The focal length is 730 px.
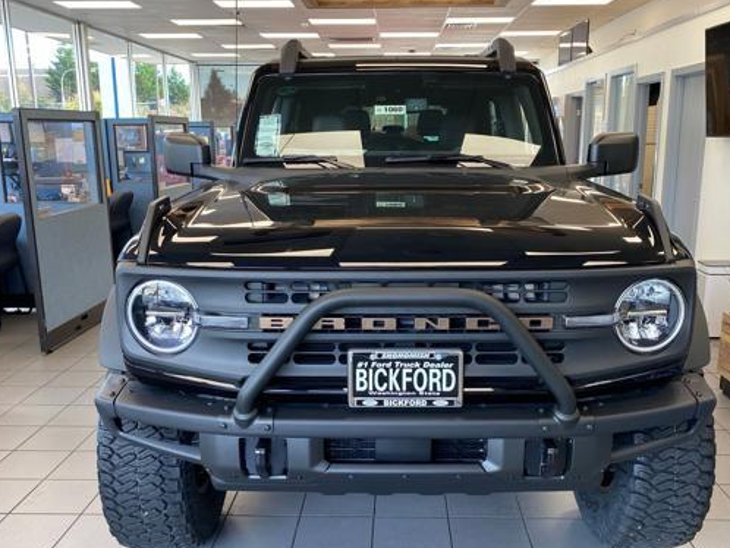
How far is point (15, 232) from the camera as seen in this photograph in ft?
17.1

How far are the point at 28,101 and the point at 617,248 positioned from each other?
10868 mm

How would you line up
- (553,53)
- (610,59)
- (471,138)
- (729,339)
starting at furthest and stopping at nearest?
(553,53) → (610,59) → (729,339) → (471,138)

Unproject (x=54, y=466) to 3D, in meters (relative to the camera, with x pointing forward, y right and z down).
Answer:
(2.98, -1.25, 0.78)

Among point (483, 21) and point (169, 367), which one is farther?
point (483, 21)

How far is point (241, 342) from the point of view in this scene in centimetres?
169

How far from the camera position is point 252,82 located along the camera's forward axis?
2843 millimetres

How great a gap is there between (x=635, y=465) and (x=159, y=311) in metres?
1.34

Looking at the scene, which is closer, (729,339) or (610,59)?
(729,339)

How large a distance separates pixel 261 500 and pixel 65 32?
446 inches

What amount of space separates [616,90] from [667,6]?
160 cm

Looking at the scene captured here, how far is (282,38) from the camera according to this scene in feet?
45.1

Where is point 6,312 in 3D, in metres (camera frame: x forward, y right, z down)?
(5.74, -2.77, 0.30)

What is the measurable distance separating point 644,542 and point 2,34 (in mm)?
10649

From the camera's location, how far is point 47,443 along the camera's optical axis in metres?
3.22

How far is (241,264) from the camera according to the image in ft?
5.50

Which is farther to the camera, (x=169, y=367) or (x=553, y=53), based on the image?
(x=553, y=53)

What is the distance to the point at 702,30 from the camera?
22.1 feet

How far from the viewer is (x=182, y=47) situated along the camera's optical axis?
15411 millimetres

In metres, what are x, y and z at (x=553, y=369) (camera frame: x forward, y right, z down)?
(1.57, 0.41, 0.21)

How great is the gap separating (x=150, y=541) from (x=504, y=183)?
1.53 metres

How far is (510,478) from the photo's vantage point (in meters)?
1.66

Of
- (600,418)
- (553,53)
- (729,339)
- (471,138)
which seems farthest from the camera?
(553,53)
